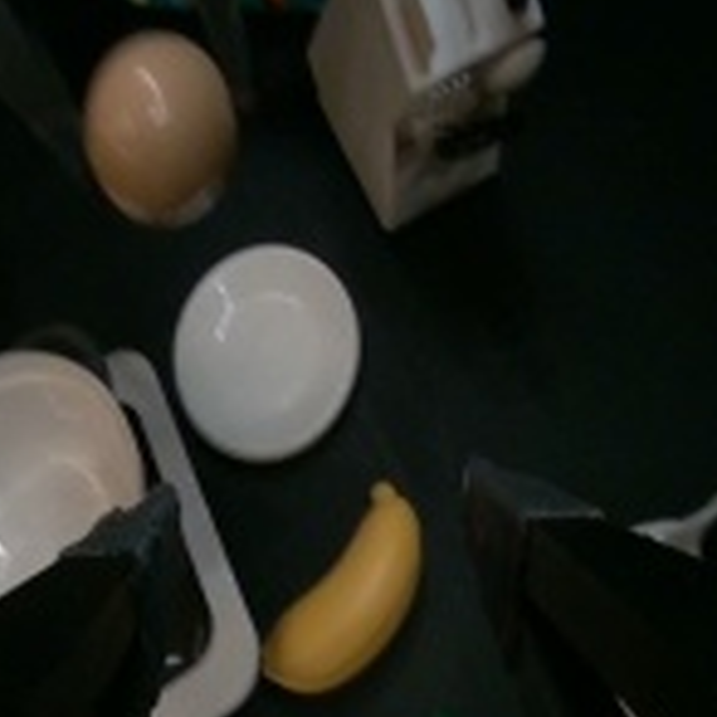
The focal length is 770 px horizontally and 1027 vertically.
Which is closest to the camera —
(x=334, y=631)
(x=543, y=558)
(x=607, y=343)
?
(x=543, y=558)

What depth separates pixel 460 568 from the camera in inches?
15.08

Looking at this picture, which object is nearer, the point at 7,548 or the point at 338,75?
the point at 7,548

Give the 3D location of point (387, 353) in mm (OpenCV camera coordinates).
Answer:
(16, -2, 438)

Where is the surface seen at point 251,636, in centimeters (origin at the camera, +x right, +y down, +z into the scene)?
(-4.9, 9.5, 34.0)

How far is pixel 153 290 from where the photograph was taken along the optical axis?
0.46 meters

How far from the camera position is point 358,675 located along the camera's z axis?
0.36 m

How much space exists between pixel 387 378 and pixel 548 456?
0.09m

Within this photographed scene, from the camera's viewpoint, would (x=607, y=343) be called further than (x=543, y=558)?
Yes

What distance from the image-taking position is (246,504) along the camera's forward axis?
402mm

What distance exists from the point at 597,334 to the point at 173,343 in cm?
24.0

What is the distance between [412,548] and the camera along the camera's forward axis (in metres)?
0.36

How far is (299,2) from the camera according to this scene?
0.54 m

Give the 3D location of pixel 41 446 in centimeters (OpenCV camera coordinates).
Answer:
(-15.7, 3.3, 36.6)

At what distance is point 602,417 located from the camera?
16.36 inches

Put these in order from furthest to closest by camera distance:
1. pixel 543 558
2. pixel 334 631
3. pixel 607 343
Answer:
pixel 607 343
pixel 334 631
pixel 543 558

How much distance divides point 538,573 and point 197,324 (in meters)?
0.35

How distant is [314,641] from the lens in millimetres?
340

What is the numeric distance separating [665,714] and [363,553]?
0.908 ft

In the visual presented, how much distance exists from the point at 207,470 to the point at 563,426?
190 mm

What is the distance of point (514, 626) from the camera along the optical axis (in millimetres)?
127

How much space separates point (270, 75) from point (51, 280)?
184 millimetres

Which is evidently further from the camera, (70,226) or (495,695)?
(70,226)
